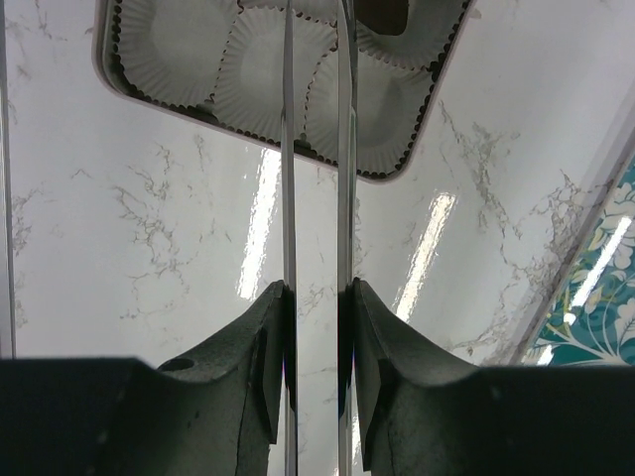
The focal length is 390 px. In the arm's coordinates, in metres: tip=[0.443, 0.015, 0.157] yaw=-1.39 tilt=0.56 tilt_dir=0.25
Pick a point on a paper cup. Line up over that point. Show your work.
Paper cup: pixel (171, 45)
Where the gripper would land: (329, 203)
Gap right in the picture ~ -0.101 m
Gap up in the picture ~ 0.106 m
Picture right, in the arm's axes = (cos(yaw), sin(yaw)) = (cos(-1.39), sin(-1.39)) = (0.180, -0.984)
Picture up, in the arm's axes = (-sin(yaw), cos(yaw)) = (0.984, 0.180)
Move = gap right * picture right + gap up * picture up = -0.101 * (0.180, -0.984) + 0.106 * (0.984, 0.180) = (0.086, 0.118) m
New position = tip + move = (0.443, 0.015) + (0.086, 0.118) = (0.529, 0.133) m
Distance to move = sqrt(0.086**2 + 0.118**2) = 0.146 m
Lined up before the move (within 0.02 m)? 0.146 >= 0.02, so no
